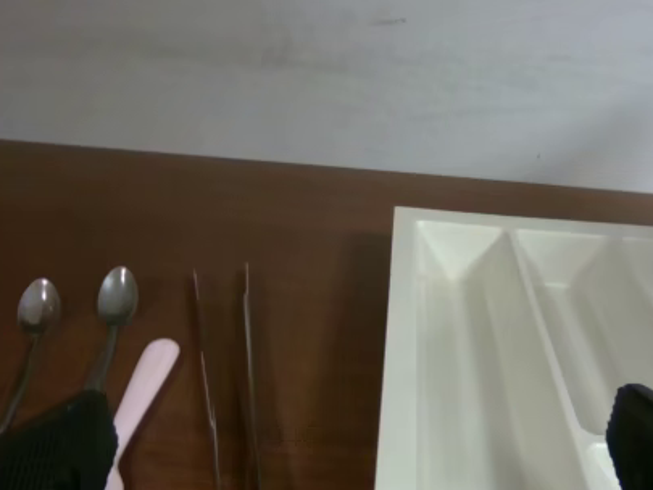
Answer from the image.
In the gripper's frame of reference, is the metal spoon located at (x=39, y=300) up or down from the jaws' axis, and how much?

For the arm to point straight at the metal spoon located at (x=39, y=300), its up/down shift in the gripper frame is 13.1 centimetres down.

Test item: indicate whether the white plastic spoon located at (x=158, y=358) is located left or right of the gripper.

I'm going with left.

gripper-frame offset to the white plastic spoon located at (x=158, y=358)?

The gripper should go 13.3 centimetres left, 14.8 centimetres down and 19.2 centimetres forward.

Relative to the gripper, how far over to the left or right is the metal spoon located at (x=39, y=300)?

22.8 centimetres left.

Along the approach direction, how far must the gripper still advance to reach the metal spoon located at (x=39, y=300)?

23.2 centimetres.

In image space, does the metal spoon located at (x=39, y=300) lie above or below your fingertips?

The metal spoon located at (x=39, y=300) appears above the fingertips in the camera image.

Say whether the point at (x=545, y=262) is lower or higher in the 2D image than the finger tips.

In the 2D image, the point at (x=545, y=262) appears higher than the finger tips.

